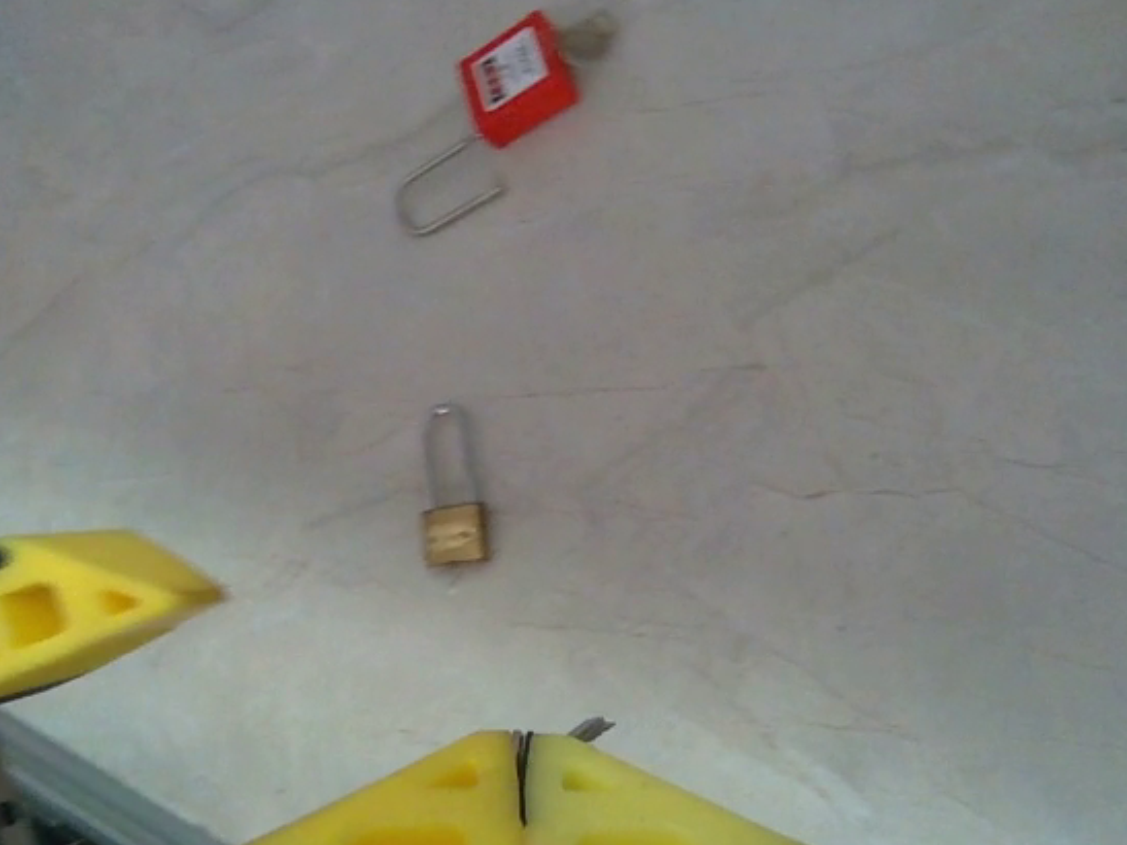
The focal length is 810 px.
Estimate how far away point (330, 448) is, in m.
0.407
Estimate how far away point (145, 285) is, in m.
0.488
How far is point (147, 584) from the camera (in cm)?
14.9
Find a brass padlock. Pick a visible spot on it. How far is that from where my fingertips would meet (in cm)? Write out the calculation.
Where the fingertips would meet: pixel (520, 780), depth ≈ 9.3 cm
Brass padlock: pixel (456, 528), depth ≈ 35.4 cm
Forward = object depth - fingertip depth = 35.4 - 9.3 = 26.1 cm
Right of the fingertips ≈ -2.4 cm
Down from the fingertips ≈ -1.2 cm
Distance = √(forward² + right² + down²) = √(26.1² + (-2.4)² + (-1.2)²) = 26.2 cm
